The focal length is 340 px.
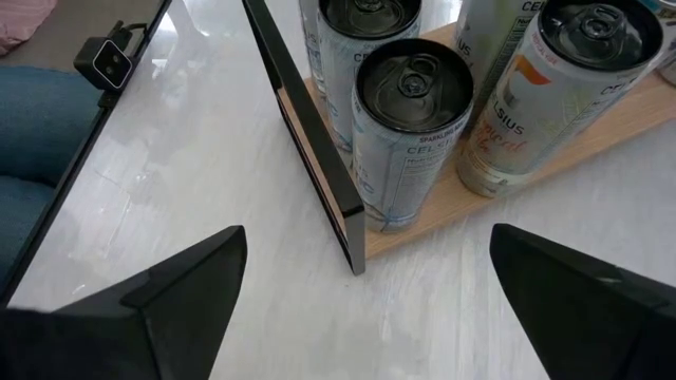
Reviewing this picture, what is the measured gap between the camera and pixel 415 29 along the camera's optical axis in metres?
0.177

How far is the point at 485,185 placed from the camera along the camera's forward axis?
0.280 metres

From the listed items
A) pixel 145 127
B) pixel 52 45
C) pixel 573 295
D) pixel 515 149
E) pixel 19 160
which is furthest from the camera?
pixel 52 45

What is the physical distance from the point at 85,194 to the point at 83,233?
4.7 cm

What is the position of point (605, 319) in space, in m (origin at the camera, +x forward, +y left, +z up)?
(0.069, -0.055, -0.026)

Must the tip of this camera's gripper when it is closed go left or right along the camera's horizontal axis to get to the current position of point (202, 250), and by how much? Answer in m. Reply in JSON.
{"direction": "left", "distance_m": 0.044}

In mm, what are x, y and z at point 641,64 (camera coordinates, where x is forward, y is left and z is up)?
(154, -138, 57)

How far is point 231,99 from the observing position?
41.5cm

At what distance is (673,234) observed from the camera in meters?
0.315

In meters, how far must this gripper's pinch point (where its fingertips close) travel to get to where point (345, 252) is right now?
0.218

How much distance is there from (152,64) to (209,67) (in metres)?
0.080

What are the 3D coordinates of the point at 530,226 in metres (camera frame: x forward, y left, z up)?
(0.327, -0.186, -0.034)

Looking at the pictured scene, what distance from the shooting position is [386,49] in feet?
0.544

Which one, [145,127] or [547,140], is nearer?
[547,140]

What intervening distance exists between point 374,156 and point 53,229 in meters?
0.376

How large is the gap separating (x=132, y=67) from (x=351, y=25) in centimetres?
38.7

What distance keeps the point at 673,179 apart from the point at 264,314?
41.8 centimetres

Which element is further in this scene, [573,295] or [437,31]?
[437,31]

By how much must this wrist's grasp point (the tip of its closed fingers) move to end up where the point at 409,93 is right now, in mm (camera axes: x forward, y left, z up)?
(47, -22, 63)

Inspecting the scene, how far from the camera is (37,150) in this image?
494 mm

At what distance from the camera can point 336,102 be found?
9.09 inches

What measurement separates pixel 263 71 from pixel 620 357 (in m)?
0.433

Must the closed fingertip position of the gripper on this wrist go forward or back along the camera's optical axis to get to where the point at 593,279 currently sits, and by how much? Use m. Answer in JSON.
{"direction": "back", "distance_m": 0.035}

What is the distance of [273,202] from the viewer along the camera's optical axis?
357 millimetres

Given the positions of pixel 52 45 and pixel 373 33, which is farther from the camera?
pixel 52 45

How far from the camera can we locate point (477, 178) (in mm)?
280

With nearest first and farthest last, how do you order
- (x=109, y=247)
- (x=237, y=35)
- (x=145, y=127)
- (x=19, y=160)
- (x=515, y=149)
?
(x=515, y=149) < (x=109, y=247) < (x=145, y=127) < (x=237, y=35) < (x=19, y=160)
